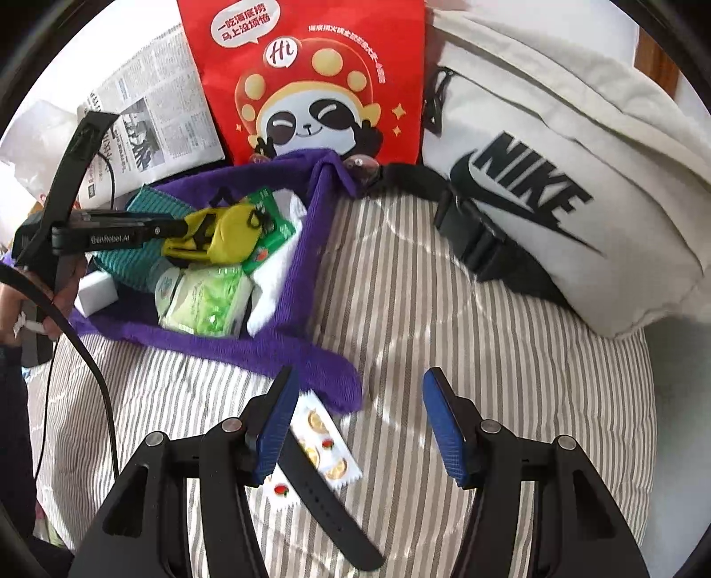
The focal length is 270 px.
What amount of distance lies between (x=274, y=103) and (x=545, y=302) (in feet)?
1.012

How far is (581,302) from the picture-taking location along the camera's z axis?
0.165 metres

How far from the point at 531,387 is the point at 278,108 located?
326 mm

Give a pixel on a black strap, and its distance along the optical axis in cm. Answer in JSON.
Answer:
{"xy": [320, 489], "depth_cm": 13.8}

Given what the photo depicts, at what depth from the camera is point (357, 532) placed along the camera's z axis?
0.400 ft

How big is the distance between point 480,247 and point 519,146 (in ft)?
0.273

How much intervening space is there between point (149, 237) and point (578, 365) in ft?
1.179

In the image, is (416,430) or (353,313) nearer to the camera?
(416,430)

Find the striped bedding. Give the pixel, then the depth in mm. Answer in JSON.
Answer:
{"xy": [445, 334], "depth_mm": 185}

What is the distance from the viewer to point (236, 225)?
20.6cm

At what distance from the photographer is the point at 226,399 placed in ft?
0.565

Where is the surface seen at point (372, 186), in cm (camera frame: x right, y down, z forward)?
(1.1, -11.8, 26.2)

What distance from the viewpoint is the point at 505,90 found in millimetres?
138

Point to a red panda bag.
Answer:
(311,67)

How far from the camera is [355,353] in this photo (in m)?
0.184

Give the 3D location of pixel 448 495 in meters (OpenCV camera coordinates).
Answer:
(0.053, 0.118, 0.130)

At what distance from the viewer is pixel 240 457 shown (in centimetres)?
6.4

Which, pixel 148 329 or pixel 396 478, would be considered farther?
pixel 148 329

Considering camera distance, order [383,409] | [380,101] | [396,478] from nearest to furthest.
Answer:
[396,478], [383,409], [380,101]

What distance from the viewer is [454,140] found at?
190mm
